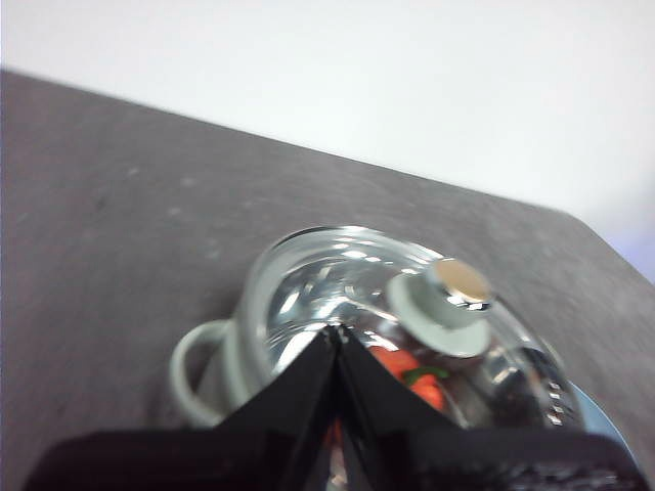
- gripper axis vs the lid located at 399,307: inside 4 cm? Write 1 for yes and 0 for no.
- 0
- in the cam frame, jaws up or down toward the orange pumpkin located at 422,381
- down
- Depth of the lid located at 399,307 from the viewer?
- 28.3 cm
